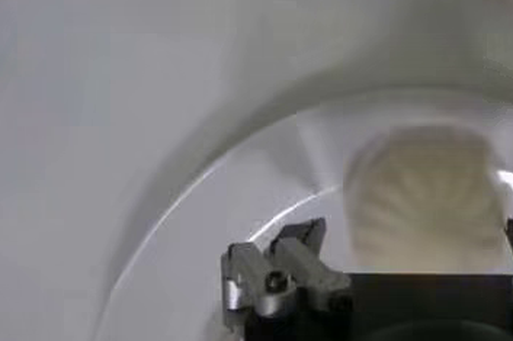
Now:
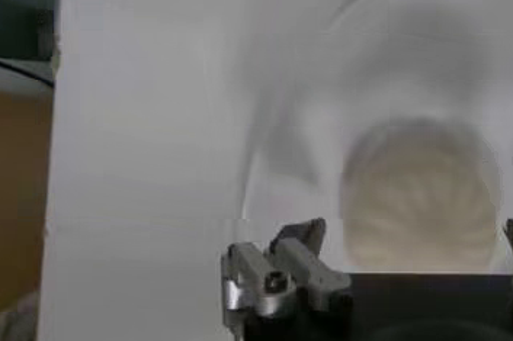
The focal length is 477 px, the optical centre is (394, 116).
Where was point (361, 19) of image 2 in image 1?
[204, 188]
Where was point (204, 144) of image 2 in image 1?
[50, 309]
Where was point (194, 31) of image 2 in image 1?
[37, 189]
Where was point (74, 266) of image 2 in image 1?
out of view
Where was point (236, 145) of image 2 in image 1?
[86, 309]
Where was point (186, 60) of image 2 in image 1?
[30, 220]
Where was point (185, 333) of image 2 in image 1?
out of view
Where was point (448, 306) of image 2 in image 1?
on the gripper
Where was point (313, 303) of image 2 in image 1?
on the gripper
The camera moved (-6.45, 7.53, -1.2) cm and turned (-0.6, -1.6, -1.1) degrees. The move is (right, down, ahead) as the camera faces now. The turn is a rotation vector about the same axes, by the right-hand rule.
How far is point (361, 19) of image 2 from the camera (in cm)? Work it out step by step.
In image 1: (204, 188)
Lens distortion: small
With the camera's turn undone = (204, 188) rotated by (0.6, 1.6, 1.1) degrees = (218, 179)
Parallax in y = 179 − 19 = 160 px
Pixels from centre = 179 − 116 = 63 px
Depth = (focal length × move down − pixels from centre × move ahead) ÷ parallax = (477 × 7.53 − 63 × (-1.2)) ÷ 160 = (3591.81 − (-75.6)) ÷ 160 = 3667.41 ÷ 160 = 22.9 cm
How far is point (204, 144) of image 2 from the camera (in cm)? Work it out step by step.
In image 1: (50, 309)
Lens distortion: small
With the camera's turn undone = (50, 309) rotated by (0.6, 1.6, 1.1) degrees = (68, 293)
Parallax in y = 293 − 144 = 149 px
Pixels from centre = 293 − 116 = 177 px
Depth = (focal length × move down − pixels from centre × move ahead) ÷ parallax = (477 × 7.53 − 177 × (-1.2)) ÷ 149 = (3591.81 − (-212.4)) ÷ 149 = 3804.21 ÷ 149 = 25.5 cm
